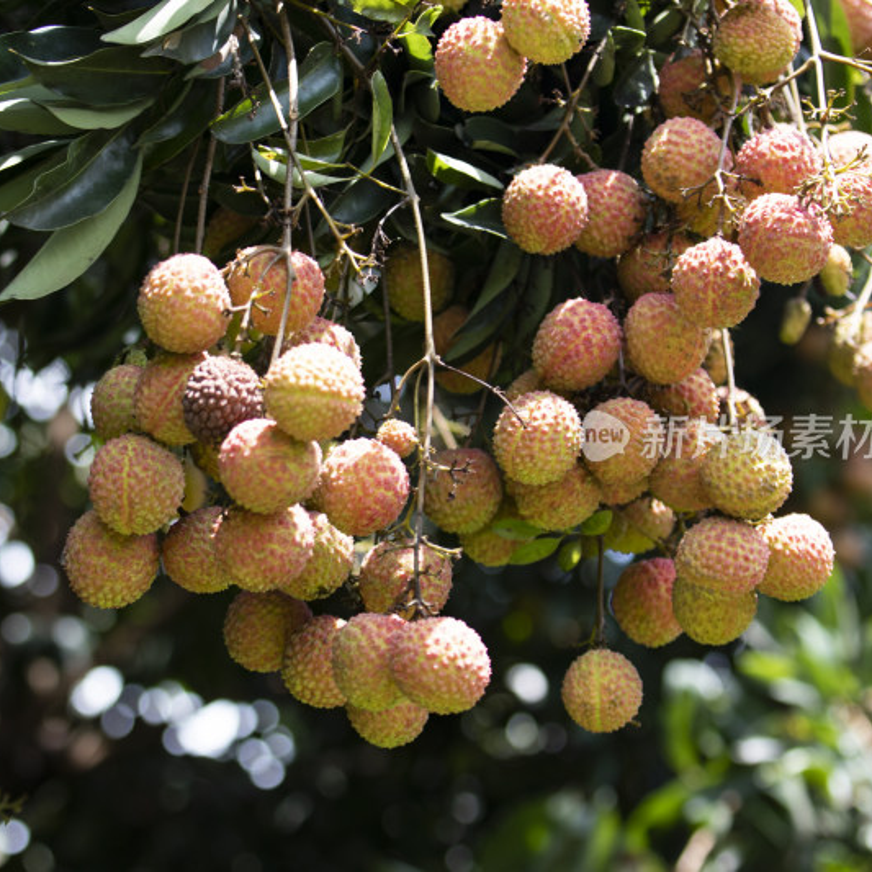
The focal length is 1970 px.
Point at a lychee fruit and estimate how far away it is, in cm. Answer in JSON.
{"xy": [478, 64], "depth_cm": 67.1}
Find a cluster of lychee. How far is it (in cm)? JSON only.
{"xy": [270, 498], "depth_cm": 61.1}
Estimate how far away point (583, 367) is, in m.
0.69
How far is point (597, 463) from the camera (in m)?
0.68
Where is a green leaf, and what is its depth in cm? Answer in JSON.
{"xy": [8, 62], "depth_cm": 68.2}
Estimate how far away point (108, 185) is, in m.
0.68
